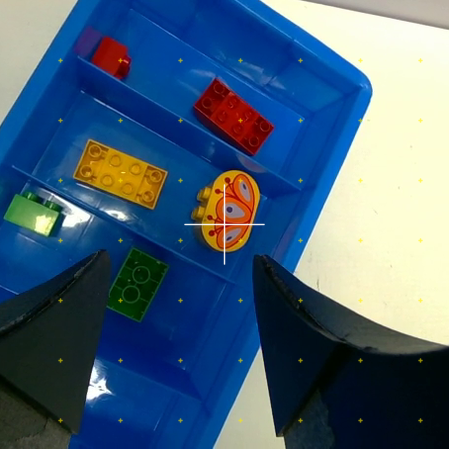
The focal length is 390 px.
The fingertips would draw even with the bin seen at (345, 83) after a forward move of 0.171m.
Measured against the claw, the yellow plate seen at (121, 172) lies left.
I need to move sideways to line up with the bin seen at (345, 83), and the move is 0.113m to the right.
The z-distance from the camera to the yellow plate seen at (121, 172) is 0.289m.
